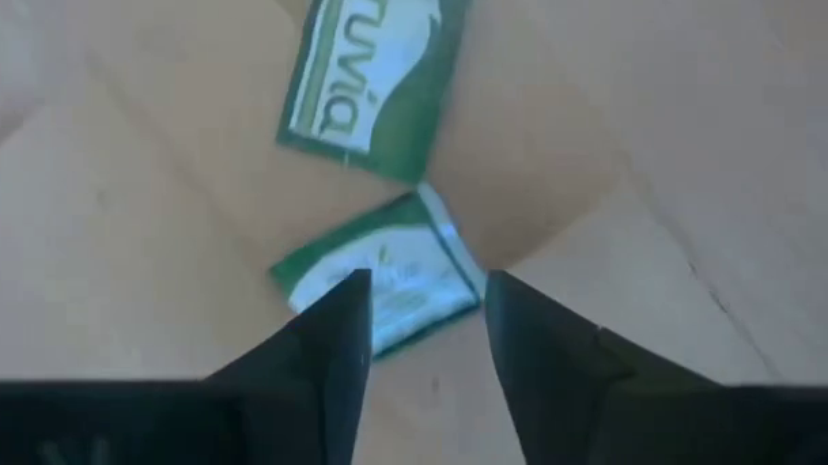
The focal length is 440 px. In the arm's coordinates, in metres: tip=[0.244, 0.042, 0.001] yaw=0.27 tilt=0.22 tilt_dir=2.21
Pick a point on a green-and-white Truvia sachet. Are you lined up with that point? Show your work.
Green-and-white Truvia sachet: at (382, 31)
Where the gripper would land: (434, 275)
Gap right in the image ≈ -0.014 m
Gap up in the image ≈ 0.065 m
Image right, in the arm's axes = (cos(yaw), sin(yaw)) = (cos(0.27), sin(0.27)) = (0.964, 0.267)
Image up, in the arm's axes = (-sin(yaw), cos(yaw)) = (-0.267, 0.964)
Move = gap right * image right + gap up * image up = -0.014 * (0.964, 0.267) + 0.065 * (-0.267, 0.964) = (-0.031, 0.059) m
Goal = tip + move = (0.244, 0.042) + (-0.031, 0.059) = (0.213, 0.101) m
Length of the move = sqrt((-0.031)^2 + 0.059^2) = 0.067 m
Lined up (within 0.02 m)? 0.067 >= 0.02, so no
